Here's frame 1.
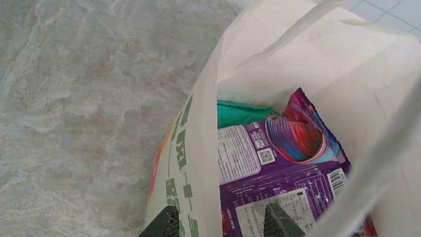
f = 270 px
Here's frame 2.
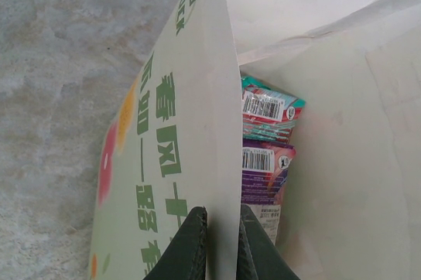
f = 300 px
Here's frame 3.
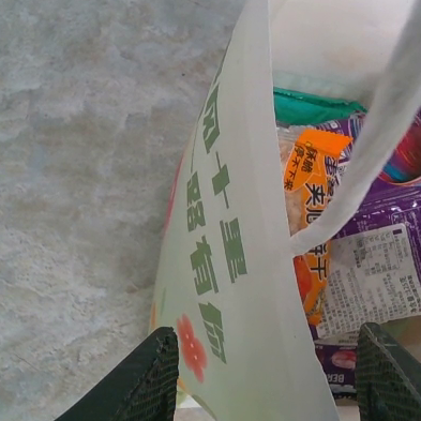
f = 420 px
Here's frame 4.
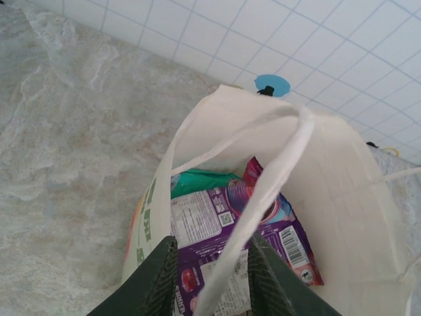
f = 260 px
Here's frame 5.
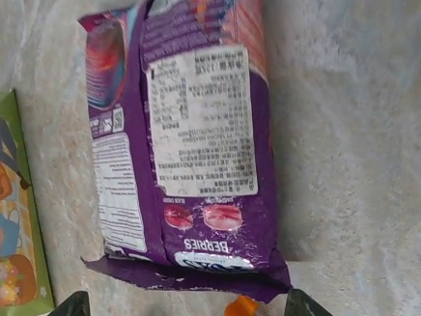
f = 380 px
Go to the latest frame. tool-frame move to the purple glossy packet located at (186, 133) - Left by 0.0cm; up by 1.7cm; forward by 8.3cm
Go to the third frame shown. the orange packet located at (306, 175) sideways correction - Right by 2.0cm
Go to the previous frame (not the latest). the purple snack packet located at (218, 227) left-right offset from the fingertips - Right by 0.6cm
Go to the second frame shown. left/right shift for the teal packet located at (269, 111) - Right by 4.0cm
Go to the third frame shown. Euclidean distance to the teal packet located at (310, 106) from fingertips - 20.3cm
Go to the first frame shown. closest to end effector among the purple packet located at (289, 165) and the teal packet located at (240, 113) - The purple packet
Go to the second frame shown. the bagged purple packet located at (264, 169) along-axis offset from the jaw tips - 11.6cm
